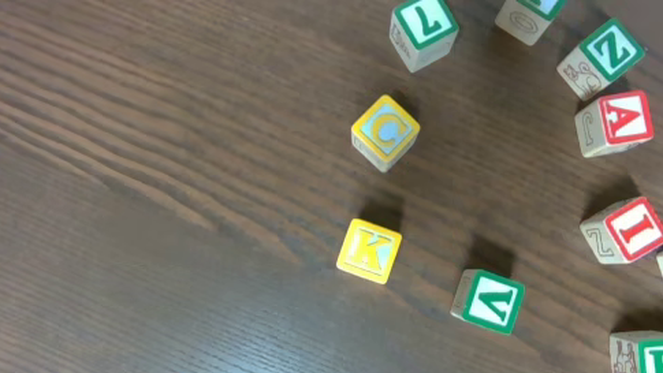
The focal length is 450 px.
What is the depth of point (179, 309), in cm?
27.6
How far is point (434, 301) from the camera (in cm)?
28.0
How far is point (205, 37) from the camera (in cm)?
28.6
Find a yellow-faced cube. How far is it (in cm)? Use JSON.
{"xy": [369, 250], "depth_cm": 25.0}
